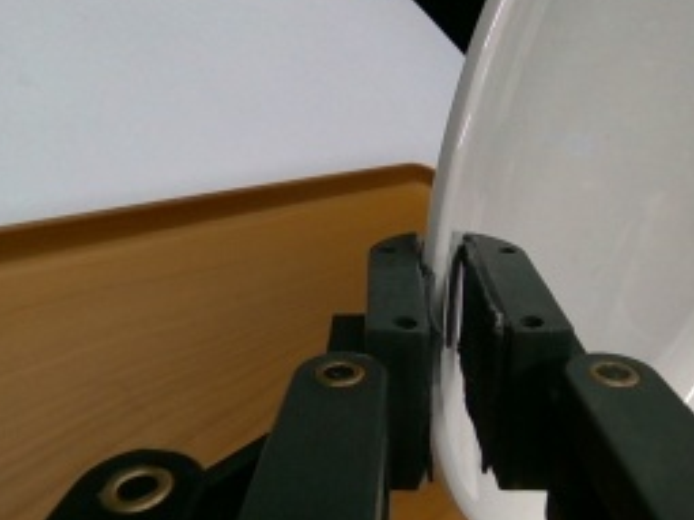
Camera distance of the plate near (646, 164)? The camera is 17.0 centimeters from the plate near (646, 164).
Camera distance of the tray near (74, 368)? The camera is 20.8 centimeters from the tray near (74, 368).
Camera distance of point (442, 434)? The camera is 11.1 centimeters from point (442, 434).
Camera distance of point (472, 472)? The camera is 12.5 centimeters from point (472, 472).
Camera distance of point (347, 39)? The camera is 47.4 centimeters from point (347, 39).
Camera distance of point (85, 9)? The camera is 33.6 centimeters from point (85, 9).
